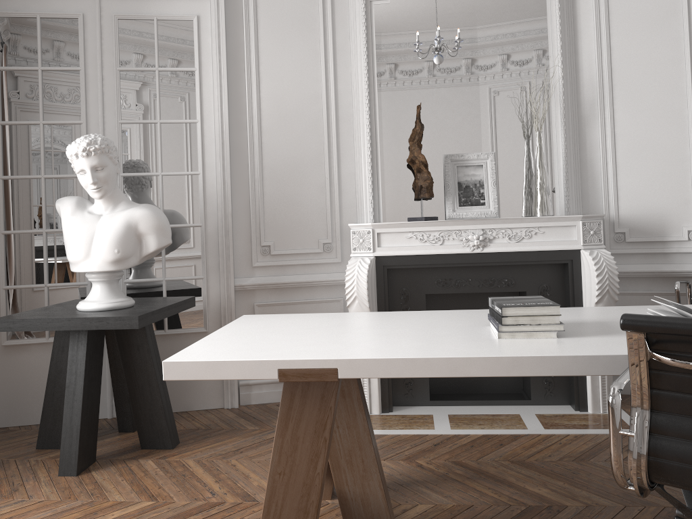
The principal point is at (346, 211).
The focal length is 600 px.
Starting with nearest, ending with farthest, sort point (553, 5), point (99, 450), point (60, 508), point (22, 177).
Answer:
point (60, 508) → point (99, 450) → point (22, 177) → point (553, 5)

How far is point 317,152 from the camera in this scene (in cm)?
401

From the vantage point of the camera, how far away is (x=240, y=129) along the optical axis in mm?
3926

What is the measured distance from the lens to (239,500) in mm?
2511

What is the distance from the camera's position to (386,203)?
13.0ft

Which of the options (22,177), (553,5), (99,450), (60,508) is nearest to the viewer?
(60,508)

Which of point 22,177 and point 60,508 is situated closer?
point 60,508

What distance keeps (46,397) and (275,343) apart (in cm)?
189

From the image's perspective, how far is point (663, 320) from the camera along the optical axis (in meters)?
1.26

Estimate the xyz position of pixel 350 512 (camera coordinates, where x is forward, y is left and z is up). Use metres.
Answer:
(2.14, -0.02, -1.08)

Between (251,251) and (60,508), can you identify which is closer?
(60,508)

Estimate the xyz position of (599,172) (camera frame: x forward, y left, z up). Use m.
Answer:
(3.85, -1.63, 0.25)

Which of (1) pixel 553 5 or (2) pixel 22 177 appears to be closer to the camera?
(2) pixel 22 177

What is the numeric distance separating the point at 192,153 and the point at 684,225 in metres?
3.10

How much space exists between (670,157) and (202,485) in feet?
10.6

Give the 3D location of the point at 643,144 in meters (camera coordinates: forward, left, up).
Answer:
(3.75, -1.87, 0.42)

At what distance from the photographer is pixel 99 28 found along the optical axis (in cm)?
373

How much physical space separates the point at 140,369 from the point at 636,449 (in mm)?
2519

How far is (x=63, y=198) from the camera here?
3270 mm

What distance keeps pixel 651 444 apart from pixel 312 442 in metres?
0.95

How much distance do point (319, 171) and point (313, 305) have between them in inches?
35.2

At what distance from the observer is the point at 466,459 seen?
2.85 meters

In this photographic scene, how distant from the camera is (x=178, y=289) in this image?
378 centimetres
